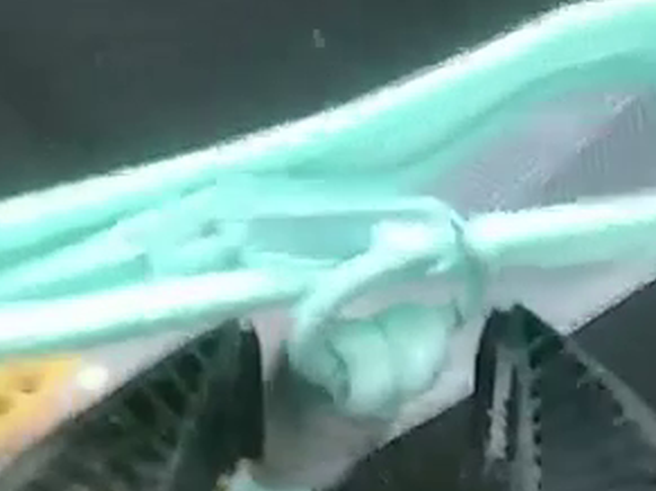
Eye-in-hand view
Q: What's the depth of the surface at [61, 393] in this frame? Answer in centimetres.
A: Maybe 13.0 centimetres.
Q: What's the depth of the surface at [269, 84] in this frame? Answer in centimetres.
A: Maybe 37.3 centimetres.
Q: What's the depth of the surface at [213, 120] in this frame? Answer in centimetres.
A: Maybe 36.0 centimetres.
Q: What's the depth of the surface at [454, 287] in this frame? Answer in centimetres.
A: Maybe 12.9 centimetres.
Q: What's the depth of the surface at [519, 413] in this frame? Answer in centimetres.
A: Maybe 11.1 centimetres.
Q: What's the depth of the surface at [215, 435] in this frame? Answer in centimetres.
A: Maybe 11.5 centimetres.
